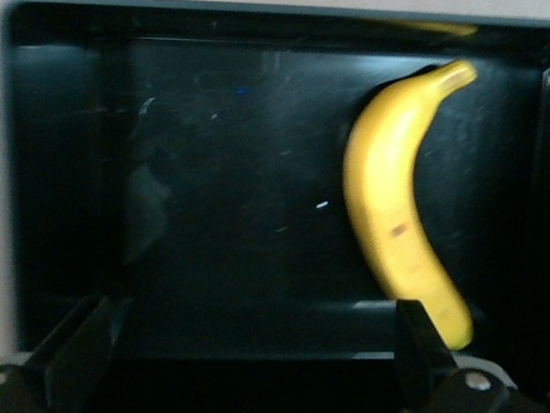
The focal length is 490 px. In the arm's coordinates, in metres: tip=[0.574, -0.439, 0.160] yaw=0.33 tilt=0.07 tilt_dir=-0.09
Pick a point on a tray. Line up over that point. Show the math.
Tray: pixel (255, 11)
Spot straight below the gripper: (251, 206)
Error right in the image ~ 0.003 m
Error up in the image ~ 0.112 m
Image right, in the arm's axes = (cos(yaw), sin(yaw)) = (cos(0.33), sin(0.33)) = (0.946, 0.324)
Image up, in the arm's axes = (-sin(yaw), cos(yaw)) = (-0.324, 0.946)
Move = error right * image right + error up * image up = 0.003 * (0.946, 0.324) + 0.112 * (-0.324, 0.946) = (-0.033, 0.107) m
Target = tip + move = (0.574, -0.439) + (-0.033, 0.107) = (0.541, -0.332) m
Distance to move = sqrt((-0.033)**2 + 0.107**2) = 0.112 m
Lined up before moving (within 0.02 m)? 0.112 >= 0.02, so no
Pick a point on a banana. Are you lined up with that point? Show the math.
Banana: pixel (398, 199)
Spot straight below the gripper: (251, 206)
Error right in the image ~ 0.087 m
Error up in the image ~ 0.011 m
Image right, in the arm's axes = (cos(yaw), sin(yaw)) = (cos(0.33), sin(0.33)) = (0.946, 0.324)
Image up, in the arm's axes = (-sin(yaw), cos(yaw)) = (-0.324, 0.946)
Move = error right * image right + error up * image up = 0.087 * (0.946, 0.324) + 0.011 * (-0.324, 0.946) = (0.079, 0.039) m
Target = tip + move = (0.574, -0.439) + (0.079, 0.039) = (0.653, -0.400) m
Distance to move = sqrt(0.079**2 + 0.039**2) = 0.088 m
Lined up (within 0.02 m)? 0.088 >= 0.02, so no
